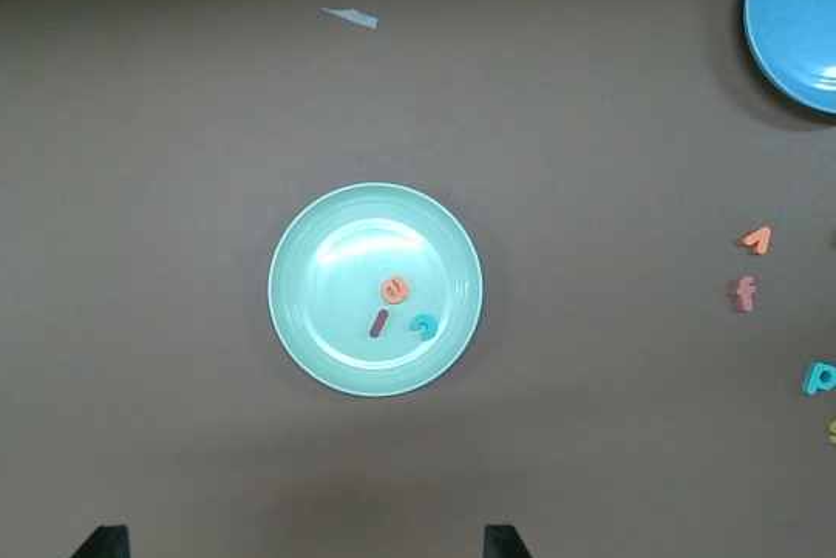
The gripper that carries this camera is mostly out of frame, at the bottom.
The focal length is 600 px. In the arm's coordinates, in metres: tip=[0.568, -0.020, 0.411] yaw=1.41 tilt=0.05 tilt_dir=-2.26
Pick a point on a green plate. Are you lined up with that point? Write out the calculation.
Green plate: at (363, 235)
Going straight down, the gripper lands at: (356, 350)
Offset right in the image ≈ 0.009 m
Offset up in the image ≈ 0.109 m
Image right, in the arm's axes = (cos(yaw), sin(yaw)) = (cos(1.41), sin(1.41)) = (0.160, 0.987)
Image up, in the arm's axes = (-sin(yaw), cos(yaw)) = (-0.987, 0.160)
Move = offset right × image right + offset up × image up = 0.009 × (0.160, 0.987) + 0.109 × (-0.987, 0.160) = (-0.106, 0.026) m
New position = tip + move = (0.568, -0.020) + (-0.106, 0.026) = (0.462, 0.006) m
Distance to move = √((-0.106)² + 0.026²) = 0.109 m
Lined up (within 0.02 m)? 0.109 ≥ 0.02, so no
